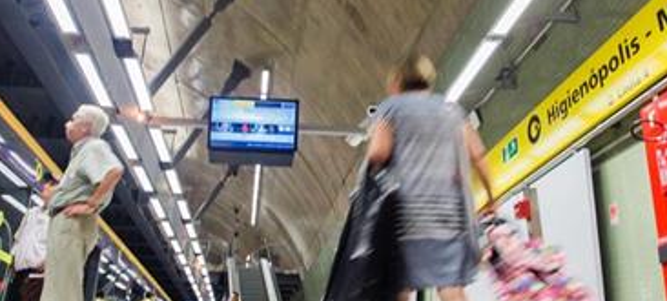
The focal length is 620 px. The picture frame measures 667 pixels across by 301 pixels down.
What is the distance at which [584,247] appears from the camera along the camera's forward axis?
14.4 ft

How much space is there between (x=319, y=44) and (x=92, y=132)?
599cm

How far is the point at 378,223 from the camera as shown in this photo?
7.63 feet

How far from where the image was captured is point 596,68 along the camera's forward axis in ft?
14.7

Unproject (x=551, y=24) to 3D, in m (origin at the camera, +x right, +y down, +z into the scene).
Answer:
(1.85, -1.06, 5.40)

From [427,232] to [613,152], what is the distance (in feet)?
8.93

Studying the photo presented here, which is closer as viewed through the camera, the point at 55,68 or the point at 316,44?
the point at 55,68

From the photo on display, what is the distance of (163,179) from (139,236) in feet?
16.0

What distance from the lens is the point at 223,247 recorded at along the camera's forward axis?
1146 inches

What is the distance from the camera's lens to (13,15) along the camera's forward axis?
627 centimetres

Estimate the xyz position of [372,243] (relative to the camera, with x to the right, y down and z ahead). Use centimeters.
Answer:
(15, 35, 232)

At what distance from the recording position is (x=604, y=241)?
4406mm

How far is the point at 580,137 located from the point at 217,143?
14.1 feet

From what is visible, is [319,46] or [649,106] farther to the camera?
[319,46]

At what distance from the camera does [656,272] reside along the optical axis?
377 centimetres

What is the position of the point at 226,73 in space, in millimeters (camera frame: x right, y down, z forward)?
(-1893, -1344, 11166)

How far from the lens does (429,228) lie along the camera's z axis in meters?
2.20

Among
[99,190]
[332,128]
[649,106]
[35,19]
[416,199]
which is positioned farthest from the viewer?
[332,128]

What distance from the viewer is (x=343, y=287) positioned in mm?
2419

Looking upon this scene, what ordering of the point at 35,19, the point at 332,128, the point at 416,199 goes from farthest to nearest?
the point at 332,128 > the point at 35,19 > the point at 416,199

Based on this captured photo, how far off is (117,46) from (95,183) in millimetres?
3633

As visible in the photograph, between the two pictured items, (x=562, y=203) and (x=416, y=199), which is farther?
(x=562, y=203)

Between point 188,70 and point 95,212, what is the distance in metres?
8.97
